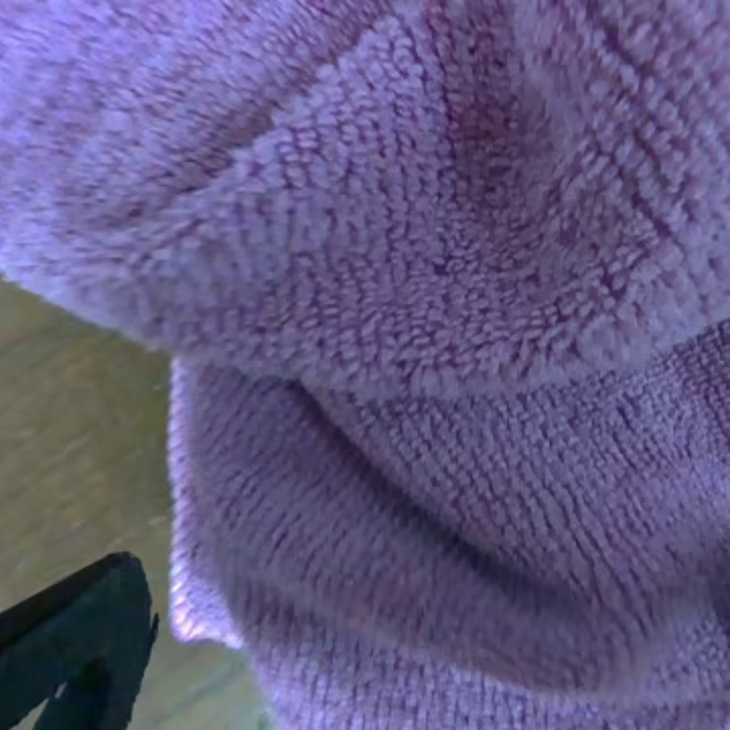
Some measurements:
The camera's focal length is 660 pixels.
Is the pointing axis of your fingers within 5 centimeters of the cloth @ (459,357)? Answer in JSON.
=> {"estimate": true}
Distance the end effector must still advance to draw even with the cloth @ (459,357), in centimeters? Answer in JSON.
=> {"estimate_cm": 0.8}
